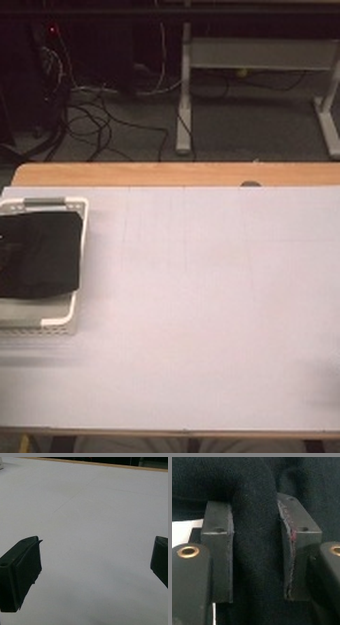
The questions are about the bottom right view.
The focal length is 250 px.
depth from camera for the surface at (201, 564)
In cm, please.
around 7.0 cm
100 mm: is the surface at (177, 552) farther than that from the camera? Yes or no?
no
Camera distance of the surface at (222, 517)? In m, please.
around 0.091 m
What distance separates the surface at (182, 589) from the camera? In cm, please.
around 6.0 cm
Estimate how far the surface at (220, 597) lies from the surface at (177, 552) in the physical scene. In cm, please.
around 2.1 cm
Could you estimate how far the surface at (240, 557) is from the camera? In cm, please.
around 8.8 cm
